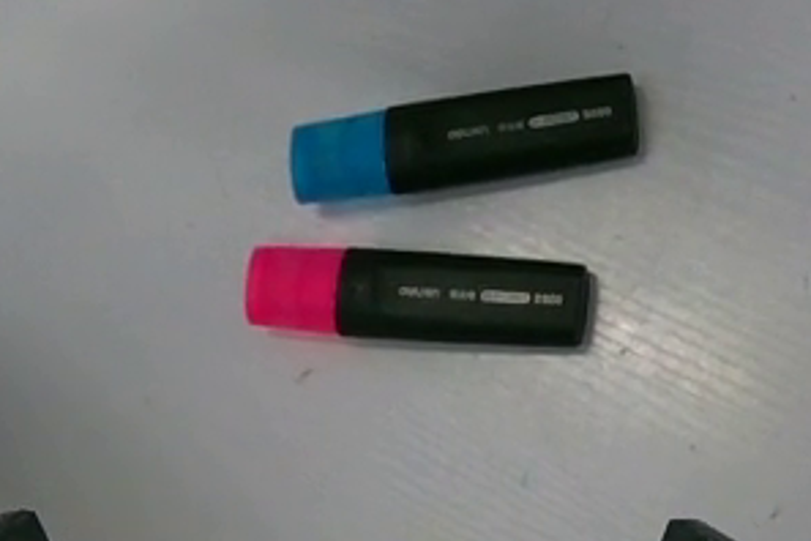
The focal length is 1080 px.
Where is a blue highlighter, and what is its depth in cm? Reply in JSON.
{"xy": [460, 140], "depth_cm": 31.0}
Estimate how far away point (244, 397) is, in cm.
34.6
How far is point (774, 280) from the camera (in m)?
0.286
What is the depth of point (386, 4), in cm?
34.2
